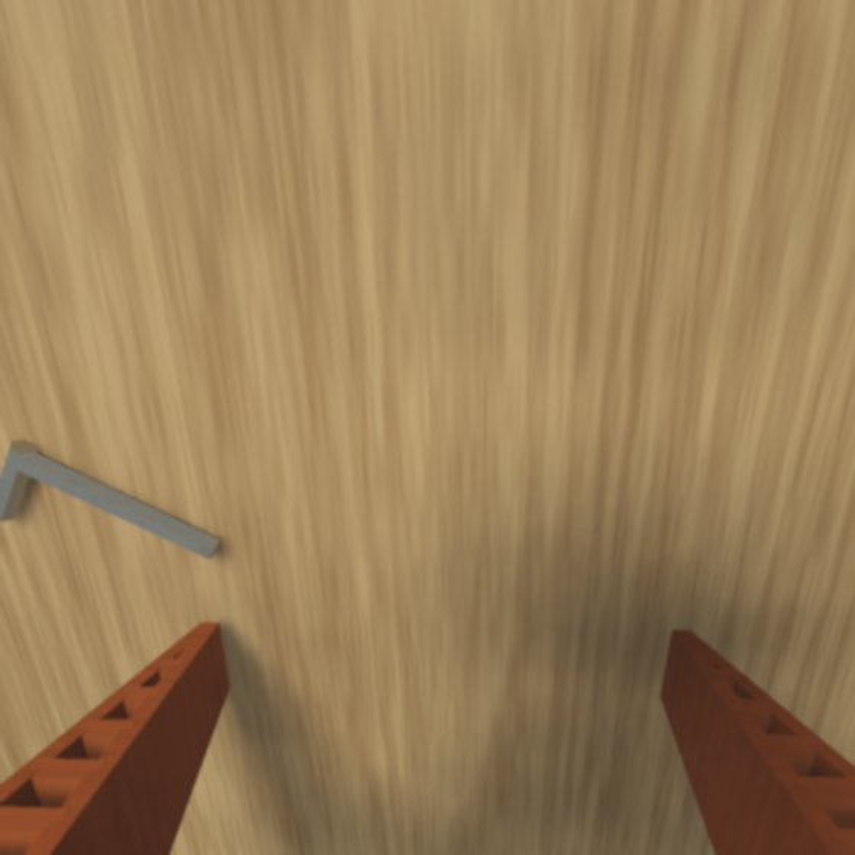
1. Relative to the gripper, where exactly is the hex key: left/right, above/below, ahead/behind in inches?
The hex key is 2.6 inches left, 1.5 inches up and 0.1 inches back.
